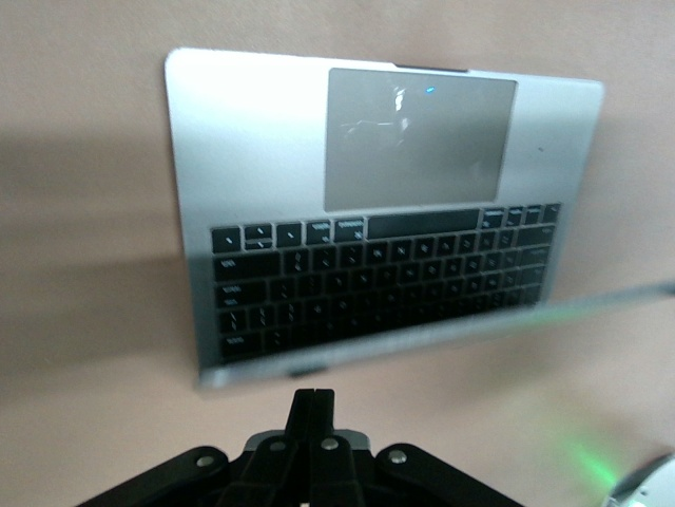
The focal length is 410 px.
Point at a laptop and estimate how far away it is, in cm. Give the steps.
Position in the image: (366, 201)
Edge pixels: (364, 349), (385, 63)
Span in the image = sqrt((385 - 364)^2 + (349 - 63)^2) = 287 px
Real span: about 20.1 cm
Depth = focal length * real span / span in the image = 410 * 20.1 / 287 = 28.7 cm
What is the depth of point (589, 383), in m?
0.467
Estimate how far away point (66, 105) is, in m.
0.192
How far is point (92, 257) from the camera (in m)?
0.223
